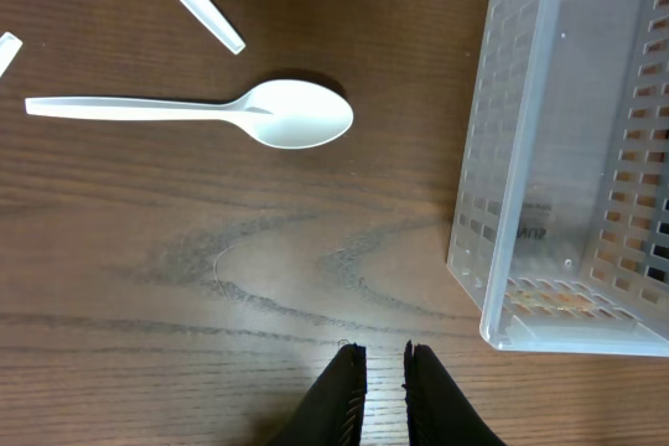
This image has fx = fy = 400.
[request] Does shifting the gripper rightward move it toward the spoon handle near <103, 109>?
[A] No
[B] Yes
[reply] A
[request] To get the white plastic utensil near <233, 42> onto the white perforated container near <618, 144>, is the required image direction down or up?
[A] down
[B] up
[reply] A
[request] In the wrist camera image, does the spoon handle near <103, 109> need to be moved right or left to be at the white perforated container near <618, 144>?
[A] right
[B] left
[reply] A
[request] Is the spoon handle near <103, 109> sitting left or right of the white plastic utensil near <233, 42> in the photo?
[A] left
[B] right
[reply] A
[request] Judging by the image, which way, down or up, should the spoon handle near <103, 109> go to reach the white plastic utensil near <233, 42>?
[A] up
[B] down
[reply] A
